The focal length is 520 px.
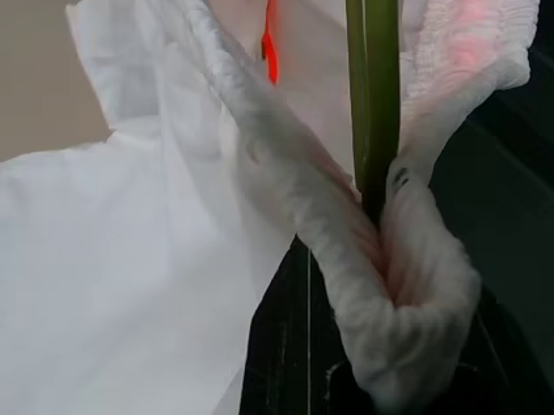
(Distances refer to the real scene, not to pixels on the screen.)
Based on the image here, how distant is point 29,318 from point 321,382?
24.8cm

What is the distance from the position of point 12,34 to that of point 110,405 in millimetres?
283

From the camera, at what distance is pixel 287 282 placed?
0.070 meters

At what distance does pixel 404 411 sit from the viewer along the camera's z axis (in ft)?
0.200

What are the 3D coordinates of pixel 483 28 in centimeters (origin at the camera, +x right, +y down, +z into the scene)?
(4.2, -3.6, 10.0)

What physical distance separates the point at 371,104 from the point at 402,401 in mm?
39

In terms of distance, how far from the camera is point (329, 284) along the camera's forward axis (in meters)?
0.064

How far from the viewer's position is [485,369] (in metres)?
0.060

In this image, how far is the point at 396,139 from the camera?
0.237 ft

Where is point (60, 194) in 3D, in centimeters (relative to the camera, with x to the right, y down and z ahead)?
(-11.7, -0.8, 29.3)

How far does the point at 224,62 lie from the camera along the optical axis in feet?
0.262

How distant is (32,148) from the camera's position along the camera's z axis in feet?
1.128

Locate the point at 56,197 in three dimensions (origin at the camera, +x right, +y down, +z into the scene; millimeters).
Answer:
(-119, -6, 293)

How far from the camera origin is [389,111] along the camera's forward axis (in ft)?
0.230

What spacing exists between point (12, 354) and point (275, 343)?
239mm

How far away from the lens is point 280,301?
2.71 inches

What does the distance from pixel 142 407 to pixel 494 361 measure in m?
0.206
